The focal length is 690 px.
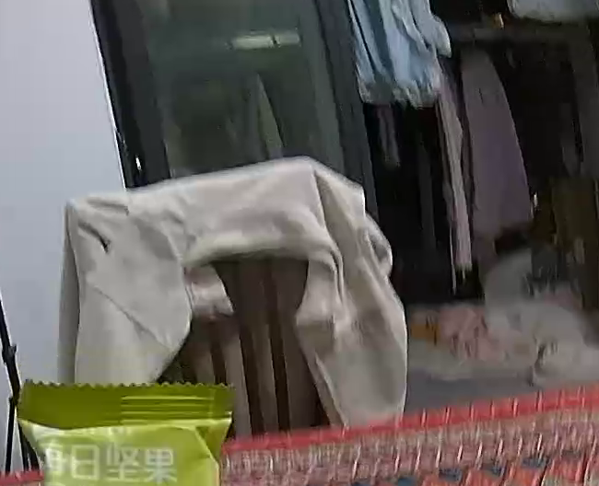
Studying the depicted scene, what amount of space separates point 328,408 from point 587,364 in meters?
1.870

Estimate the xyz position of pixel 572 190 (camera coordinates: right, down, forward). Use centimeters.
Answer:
(157.5, -38.3, 375.3)

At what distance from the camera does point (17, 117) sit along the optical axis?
5.544 ft

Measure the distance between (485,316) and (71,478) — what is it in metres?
3.449

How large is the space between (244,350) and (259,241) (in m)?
0.188

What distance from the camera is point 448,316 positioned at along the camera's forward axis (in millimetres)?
3469

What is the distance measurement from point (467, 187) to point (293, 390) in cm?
223.7

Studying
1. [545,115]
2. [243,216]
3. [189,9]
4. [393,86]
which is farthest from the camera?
[545,115]

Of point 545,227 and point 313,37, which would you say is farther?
point 545,227

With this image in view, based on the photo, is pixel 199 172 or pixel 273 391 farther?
pixel 199 172

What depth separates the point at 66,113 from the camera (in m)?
1.755

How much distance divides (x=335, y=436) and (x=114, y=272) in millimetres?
613

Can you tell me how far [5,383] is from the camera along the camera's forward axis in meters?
1.679

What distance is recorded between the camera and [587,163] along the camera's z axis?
3746 mm

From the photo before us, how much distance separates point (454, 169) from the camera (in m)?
3.107

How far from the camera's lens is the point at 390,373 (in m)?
1.143

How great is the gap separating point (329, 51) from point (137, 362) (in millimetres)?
1237

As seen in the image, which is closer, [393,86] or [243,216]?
[243,216]

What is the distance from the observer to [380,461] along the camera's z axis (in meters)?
0.522

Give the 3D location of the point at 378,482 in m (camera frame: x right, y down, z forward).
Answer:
(0.063, 0.174, 0.488)

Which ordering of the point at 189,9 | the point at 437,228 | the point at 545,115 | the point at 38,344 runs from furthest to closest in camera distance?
1. the point at 545,115
2. the point at 437,228
3. the point at 189,9
4. the point at 38,344

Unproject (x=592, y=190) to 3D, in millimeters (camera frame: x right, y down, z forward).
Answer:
(1683, -394, 3711)

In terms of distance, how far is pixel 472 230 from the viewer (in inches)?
127.21
